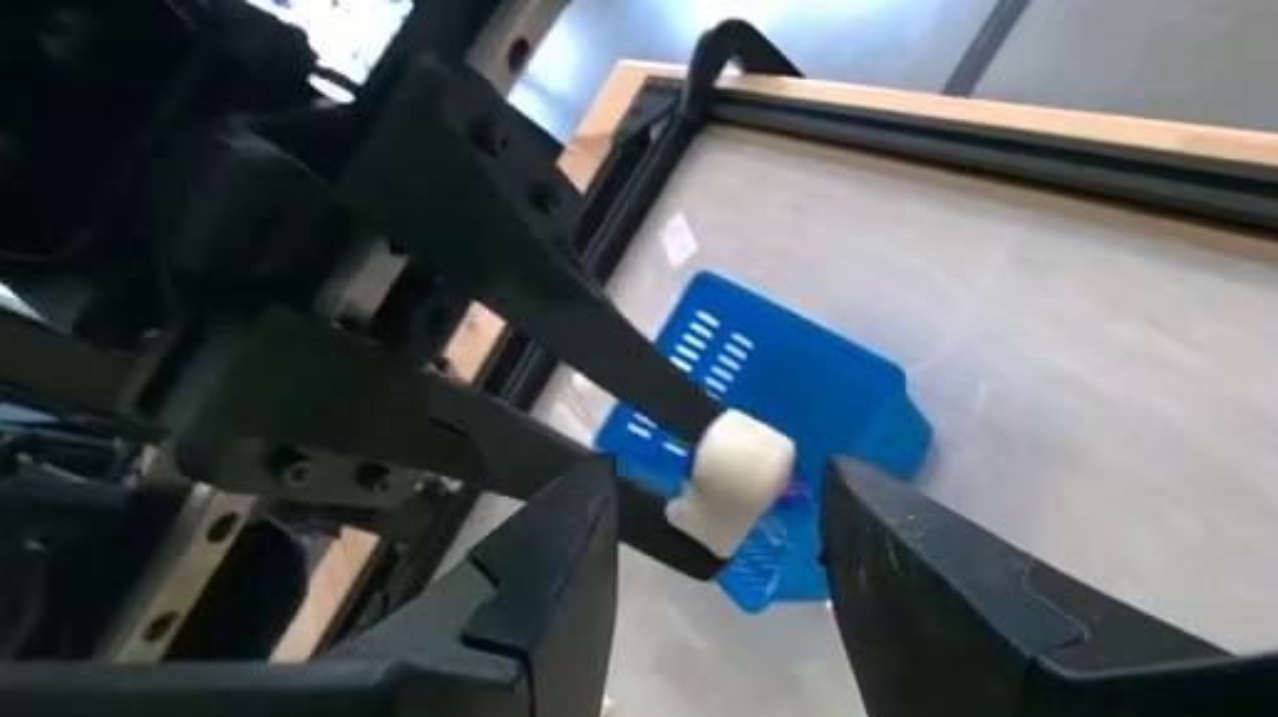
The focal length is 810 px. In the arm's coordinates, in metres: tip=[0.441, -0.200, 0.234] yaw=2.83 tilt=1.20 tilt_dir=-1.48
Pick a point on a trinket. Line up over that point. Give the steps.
Trinket: at (740, 472)
Going straight down, the gripper lands at: (740, 499)
Gap right in the image ~ 0.001 m
Gap up in the image ~ 0.004 m
Image right, in the arm's axes = (cos(yaw), sin(yaw)) = (cos(2.83), sin(2.83)) = (-0.952, 0.307)
Image up, in the arm's axes = (-sin(yaw), cos(yaw)) = (-0.307, -0.952)
Move = gap right * image right + gap up * image up = 0.001 * (-0.952, 0.307) + 0.004 * (-0.307, -0.952) = (-0.002, -0.004) m
Goal = tip + move = (0.441, -0.200) + (-0.002, -0.004) = (0.439, -0.204) m
Distance to move = sqrt((-0.002)**2 + (-0.004)**2) = 0.004 m
Lined up before the move (within 0.02 m)? 0.004 < 0.02, so yes
